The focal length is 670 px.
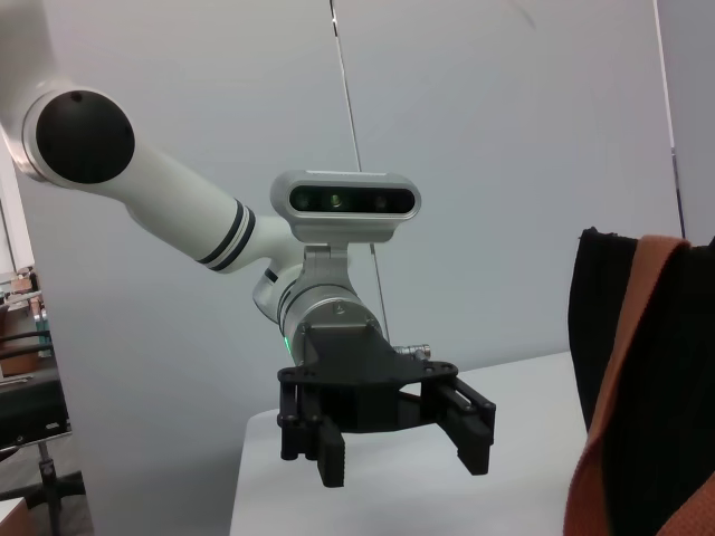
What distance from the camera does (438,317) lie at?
0.859 metres

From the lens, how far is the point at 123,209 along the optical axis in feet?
2.608

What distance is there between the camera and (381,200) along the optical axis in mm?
436

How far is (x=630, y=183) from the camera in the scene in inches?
34.35

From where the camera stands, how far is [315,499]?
1.802ft

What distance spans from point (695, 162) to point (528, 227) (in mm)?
220

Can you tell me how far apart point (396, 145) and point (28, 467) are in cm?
264.6

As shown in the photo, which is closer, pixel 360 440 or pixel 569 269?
pixel 360 440

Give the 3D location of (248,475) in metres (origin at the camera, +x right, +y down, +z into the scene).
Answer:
(-0.107, 0.189, 0.623)

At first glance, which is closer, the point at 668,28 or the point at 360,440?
the point at 360,440

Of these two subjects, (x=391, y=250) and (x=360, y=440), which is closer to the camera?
(x=360, y=440)

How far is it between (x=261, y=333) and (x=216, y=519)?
0.775ft

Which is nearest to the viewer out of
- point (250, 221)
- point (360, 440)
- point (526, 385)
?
point (250, 221)

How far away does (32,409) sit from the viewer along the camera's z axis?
2.370 meters

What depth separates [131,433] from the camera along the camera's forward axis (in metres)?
0.818

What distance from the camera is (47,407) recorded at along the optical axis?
2378 millimetres

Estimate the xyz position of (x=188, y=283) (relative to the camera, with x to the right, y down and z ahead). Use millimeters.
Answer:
(-212, 16, 812)

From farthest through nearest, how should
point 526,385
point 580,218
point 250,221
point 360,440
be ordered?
point 580,218
point 526,385
point 360,440
point 250,221

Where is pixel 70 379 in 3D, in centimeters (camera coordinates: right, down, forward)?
(-34.6, 12.9, 80.3)

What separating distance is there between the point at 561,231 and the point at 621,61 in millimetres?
224

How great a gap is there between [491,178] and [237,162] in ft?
1.029

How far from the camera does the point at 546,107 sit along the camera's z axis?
851 millimetres

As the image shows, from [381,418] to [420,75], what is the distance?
22.51 inches
